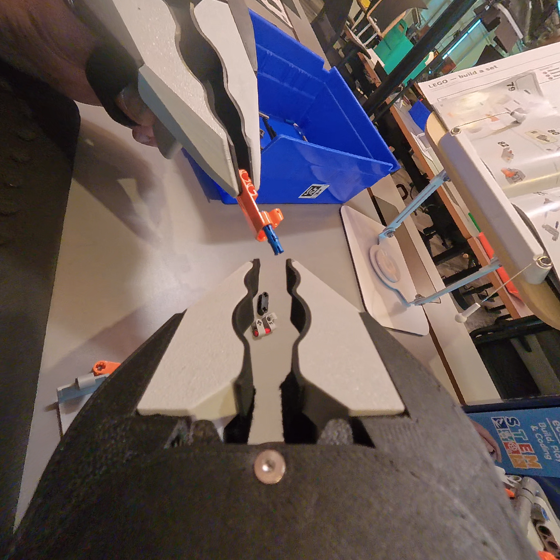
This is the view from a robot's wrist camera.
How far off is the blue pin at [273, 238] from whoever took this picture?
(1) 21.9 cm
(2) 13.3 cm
2
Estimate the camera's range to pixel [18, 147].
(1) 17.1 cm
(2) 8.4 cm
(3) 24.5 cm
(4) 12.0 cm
1
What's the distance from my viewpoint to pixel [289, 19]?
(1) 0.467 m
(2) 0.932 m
2
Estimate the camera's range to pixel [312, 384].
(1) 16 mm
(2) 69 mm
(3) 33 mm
2
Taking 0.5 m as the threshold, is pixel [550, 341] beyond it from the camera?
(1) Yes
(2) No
1
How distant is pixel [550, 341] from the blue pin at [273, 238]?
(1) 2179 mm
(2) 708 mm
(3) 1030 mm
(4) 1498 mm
4
